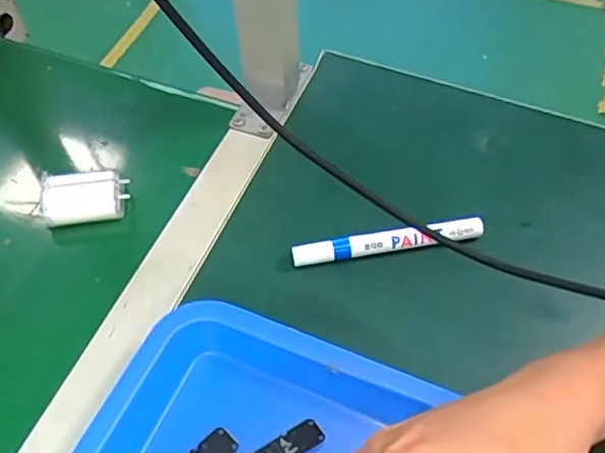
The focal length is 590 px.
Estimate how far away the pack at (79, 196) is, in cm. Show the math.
Edge pixels: (39, 204), (130, 196)
Actual span ≈ 6.9 cm
Span in pixels = √((130 − 39)² + (204 − 196)²) = 91 px
Depth = focal length × actual span / span in pixels = 590 × 6.9 / 91 = 44.7 cm
